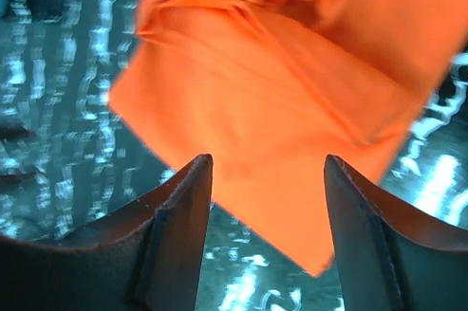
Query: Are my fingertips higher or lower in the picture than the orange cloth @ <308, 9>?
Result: Lower
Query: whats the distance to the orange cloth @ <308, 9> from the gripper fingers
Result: Approx. 12.7cm
